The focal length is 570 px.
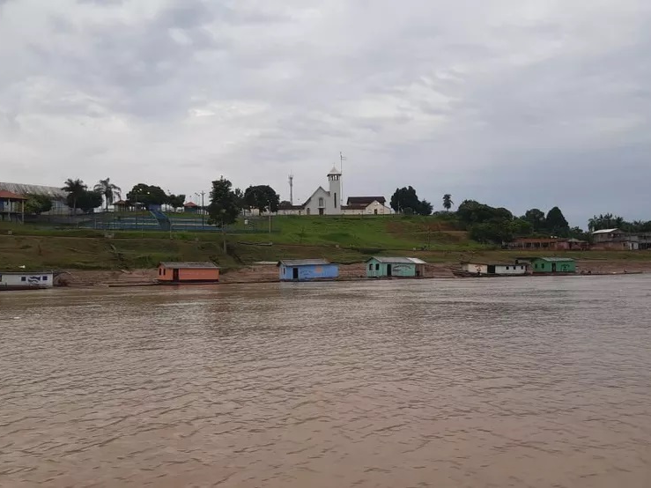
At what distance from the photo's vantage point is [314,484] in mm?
7799

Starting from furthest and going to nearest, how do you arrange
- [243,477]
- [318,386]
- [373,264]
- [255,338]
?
[373,264] → [255,338] → [318,386] → [243,477]

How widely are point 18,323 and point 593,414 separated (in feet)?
80.7

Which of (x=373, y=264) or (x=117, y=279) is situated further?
(x=373, y=264)

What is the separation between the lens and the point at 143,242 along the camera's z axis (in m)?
72.3

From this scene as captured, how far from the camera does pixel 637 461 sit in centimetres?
842

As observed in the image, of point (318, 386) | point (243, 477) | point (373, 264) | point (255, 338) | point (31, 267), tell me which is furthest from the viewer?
point (373, 264)

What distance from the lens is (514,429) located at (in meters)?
9.88

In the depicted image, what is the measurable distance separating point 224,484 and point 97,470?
2.04 metres

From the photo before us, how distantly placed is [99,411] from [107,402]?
30.6 inches

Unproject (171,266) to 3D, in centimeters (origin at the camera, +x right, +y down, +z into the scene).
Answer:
(-1625, 238, 5963)

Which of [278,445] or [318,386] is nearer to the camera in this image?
[278,445]

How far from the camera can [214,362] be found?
1623cm

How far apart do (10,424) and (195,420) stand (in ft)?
11.2

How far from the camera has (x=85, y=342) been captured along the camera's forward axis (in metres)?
20.3

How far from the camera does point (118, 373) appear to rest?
1485 cm

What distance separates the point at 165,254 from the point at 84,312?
3879cm

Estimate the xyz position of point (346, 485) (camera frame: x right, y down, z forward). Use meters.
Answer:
(0.29, 3.28, 7.69)

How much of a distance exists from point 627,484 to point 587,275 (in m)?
77.9

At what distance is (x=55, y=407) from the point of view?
1168 centimetres

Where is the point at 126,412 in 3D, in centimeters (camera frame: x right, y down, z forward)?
(-396, 336, 1125)

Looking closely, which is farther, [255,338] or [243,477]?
[255,338]

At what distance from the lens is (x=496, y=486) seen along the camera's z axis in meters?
7.59
